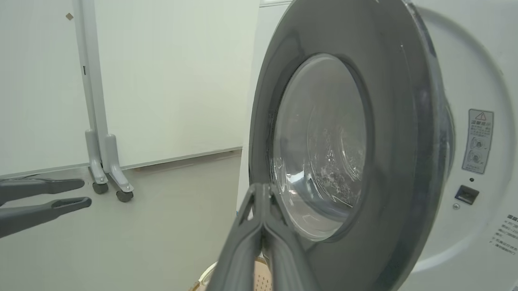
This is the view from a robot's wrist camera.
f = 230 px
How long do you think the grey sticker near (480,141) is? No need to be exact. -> 8 cm
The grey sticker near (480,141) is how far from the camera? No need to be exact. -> 27 cm
